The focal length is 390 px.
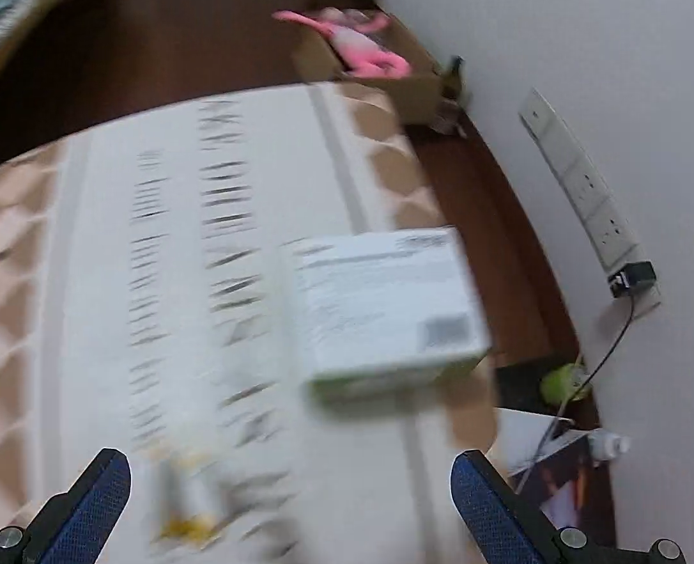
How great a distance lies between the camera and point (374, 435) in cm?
20.7

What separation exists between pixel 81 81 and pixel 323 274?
1472 millimetres

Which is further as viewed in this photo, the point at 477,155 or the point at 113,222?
the point at 477,155

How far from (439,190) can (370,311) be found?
749mm

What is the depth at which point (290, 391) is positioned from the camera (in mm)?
215

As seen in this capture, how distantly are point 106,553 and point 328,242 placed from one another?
0.723ft

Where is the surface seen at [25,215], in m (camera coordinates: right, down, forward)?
(-0.280, -0.073, 0.262)

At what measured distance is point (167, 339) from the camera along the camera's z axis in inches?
8.78

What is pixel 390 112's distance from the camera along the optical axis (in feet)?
1.109

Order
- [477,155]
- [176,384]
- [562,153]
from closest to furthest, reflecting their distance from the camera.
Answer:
1. [176,384]
2. [562,153]
3. [477,155]

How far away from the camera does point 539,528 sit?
0.067m

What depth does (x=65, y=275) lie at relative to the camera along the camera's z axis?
23.8 cm

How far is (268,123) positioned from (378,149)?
0.096m

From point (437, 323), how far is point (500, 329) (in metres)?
0.609

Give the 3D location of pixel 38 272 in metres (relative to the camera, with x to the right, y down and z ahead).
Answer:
(-0.237, -0.017, 0.238)

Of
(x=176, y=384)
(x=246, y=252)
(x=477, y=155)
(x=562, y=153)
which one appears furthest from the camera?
(x=477, y=155)

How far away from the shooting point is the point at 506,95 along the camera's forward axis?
0.717m

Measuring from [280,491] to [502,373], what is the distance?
581mm

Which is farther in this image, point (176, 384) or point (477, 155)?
point (477, 155)

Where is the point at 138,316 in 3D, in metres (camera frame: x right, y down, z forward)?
(-0.133, 0.020, 0.228)

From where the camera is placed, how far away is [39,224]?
0.847 ft

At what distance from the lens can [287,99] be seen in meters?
0.332

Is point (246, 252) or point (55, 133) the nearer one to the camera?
point (246, 252)
